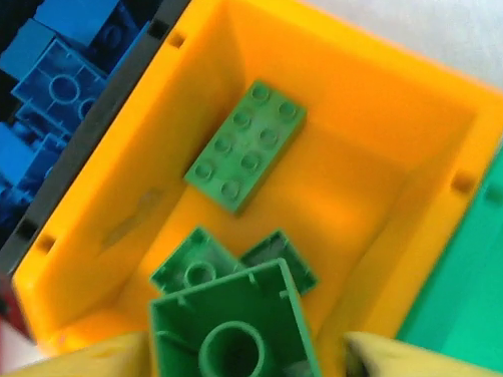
(1) If I flick the orange bin at (x=371, y=187) sideways toward whichever left-or-right border of the image is farthest, does it go right or left?
Solution: left
(2) Is the part of the orange bin at (x=371, y=187) lost if only the left half of the frame is kept?
Solution: yes
